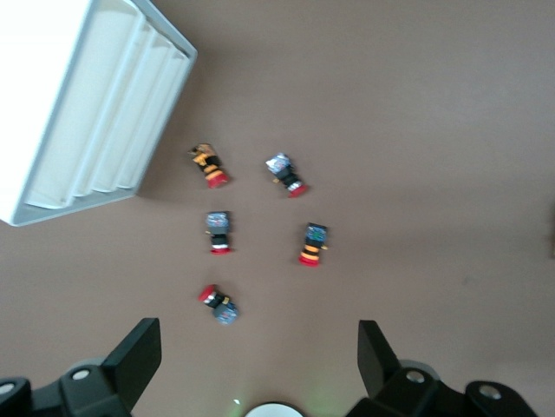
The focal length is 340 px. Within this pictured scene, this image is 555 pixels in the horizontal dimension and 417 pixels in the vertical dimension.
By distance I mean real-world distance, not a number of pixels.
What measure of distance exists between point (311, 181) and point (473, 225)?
311 mm

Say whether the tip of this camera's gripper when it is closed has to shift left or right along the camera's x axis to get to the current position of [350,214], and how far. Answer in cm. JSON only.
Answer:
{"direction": "right", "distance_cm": 14.1}

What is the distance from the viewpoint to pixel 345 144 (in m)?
0.60

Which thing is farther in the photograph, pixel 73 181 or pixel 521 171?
pixel 521 171

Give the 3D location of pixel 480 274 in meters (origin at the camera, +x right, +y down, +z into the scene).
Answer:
(0.382, 0.118, 0.635)

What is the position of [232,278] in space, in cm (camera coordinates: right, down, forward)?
(-9.2, 12.9, 65.6)

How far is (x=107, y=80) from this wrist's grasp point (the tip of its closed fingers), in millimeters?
374

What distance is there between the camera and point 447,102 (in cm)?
58.4

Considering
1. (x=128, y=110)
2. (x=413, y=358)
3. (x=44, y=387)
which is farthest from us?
(x=413, y=358)

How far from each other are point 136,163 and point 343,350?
53.1cm

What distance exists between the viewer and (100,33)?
35.1cm

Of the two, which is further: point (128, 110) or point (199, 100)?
point (199, 100)

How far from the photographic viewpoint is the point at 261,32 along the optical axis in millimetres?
575

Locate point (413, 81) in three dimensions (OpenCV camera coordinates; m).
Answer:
(0.231, -0.227, 0.580)

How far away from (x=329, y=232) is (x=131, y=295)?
1.357ft

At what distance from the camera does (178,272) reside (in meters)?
0.66

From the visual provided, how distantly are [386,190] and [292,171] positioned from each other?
175 millimetres

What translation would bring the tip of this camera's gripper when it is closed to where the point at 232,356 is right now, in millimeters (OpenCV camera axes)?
(-87, 233, 522)

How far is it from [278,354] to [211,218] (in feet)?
1.02

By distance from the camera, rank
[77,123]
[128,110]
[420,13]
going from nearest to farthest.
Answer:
[77,123], [128,110], [420,13]

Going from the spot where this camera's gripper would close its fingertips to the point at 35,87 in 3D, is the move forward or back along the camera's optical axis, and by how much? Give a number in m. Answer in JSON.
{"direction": "forward", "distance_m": 0.167}

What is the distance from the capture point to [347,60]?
0.58 m

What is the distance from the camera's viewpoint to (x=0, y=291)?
26.80 inches

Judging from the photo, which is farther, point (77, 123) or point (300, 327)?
point (300, 327)

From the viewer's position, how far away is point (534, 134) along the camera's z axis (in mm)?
587

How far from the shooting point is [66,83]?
1.102ft

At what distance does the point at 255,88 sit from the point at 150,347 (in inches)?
20.79
